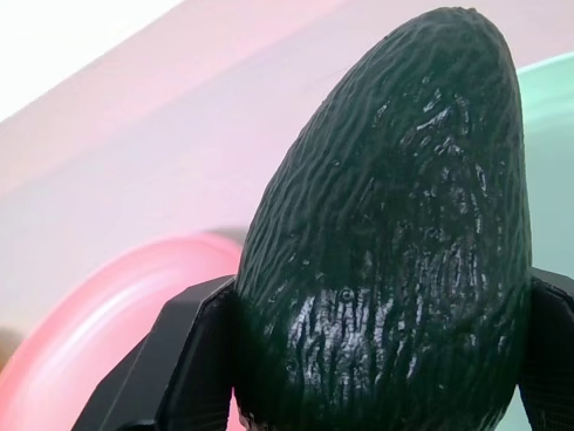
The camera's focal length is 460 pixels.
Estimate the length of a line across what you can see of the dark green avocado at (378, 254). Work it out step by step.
Physical span ≈ 5.1 cm
Edges: (243, 253), (530, 257)
Span in the image = √((530 − 243)² + (257 − 253)²) = 287 px
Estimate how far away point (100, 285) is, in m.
0.278
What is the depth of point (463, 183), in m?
0.077
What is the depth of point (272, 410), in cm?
7.4
